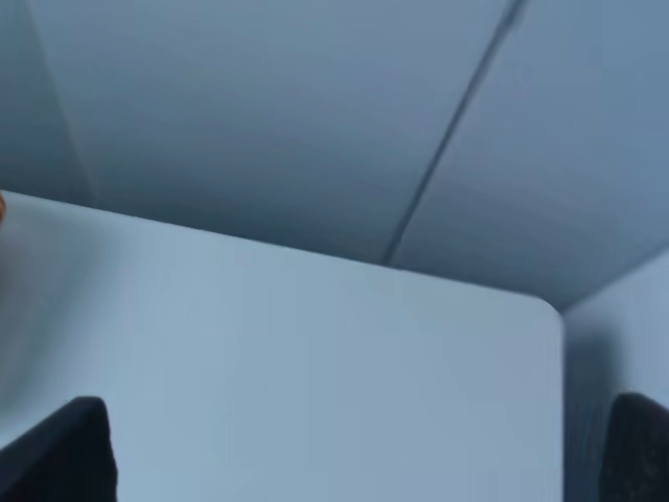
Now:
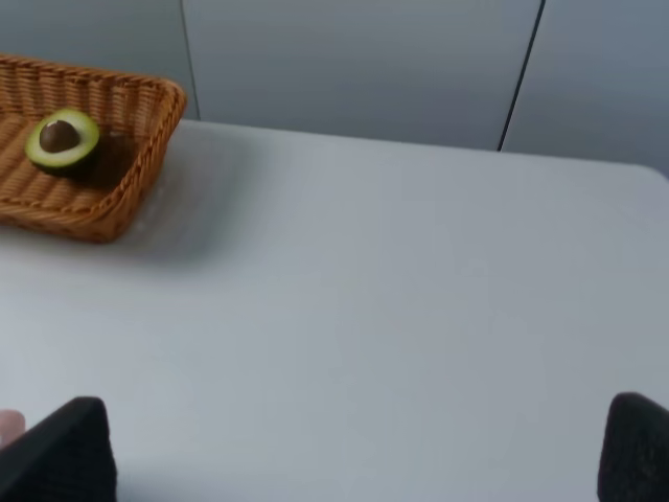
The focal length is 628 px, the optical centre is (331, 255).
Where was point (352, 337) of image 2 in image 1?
out of view
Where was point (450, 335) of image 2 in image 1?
out of view
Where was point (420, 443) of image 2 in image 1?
out of view
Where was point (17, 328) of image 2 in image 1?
out of view
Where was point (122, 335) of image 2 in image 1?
out of view
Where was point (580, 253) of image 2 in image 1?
[456, 429]
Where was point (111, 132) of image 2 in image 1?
out of view
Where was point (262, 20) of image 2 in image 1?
[136, 80]
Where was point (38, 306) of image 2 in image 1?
out of view
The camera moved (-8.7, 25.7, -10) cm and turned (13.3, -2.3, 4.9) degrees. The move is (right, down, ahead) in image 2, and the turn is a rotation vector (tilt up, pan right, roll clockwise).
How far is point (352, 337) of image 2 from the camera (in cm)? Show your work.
Same point in image 1: out of view, so can't triangulate
Estimated depth: about 51.1 cm
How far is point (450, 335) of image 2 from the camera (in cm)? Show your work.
Same point in image 1: out of view, so can't triangulate
Estimated depth: about 51.7 cm
